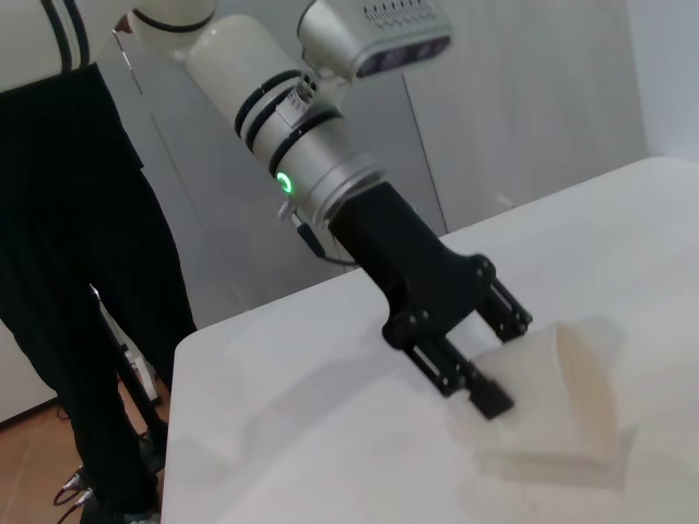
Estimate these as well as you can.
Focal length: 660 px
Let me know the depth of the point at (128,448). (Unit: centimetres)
The depth is 143.7 centimetres.
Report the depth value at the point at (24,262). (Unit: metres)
About 1.185 metres from the camera.
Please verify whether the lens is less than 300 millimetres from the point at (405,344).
Nope
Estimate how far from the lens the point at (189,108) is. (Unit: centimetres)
The camera is 166.1 centimetres from the point at (189,108).
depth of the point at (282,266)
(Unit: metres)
1.850 metres, roughly.
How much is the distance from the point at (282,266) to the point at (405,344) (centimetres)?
Roughly 148.8 centimetres in a straight line.
